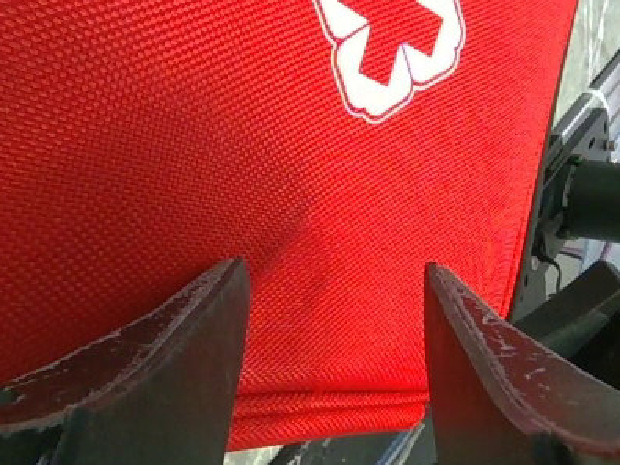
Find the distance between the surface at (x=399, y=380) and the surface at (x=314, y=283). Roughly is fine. Approximately 60 mm
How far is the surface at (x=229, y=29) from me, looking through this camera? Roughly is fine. Approximately 144 mm
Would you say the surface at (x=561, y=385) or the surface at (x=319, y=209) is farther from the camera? The surface at (x=319, y=209)
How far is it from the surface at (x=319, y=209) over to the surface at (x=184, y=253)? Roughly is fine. Approximately 42 mm
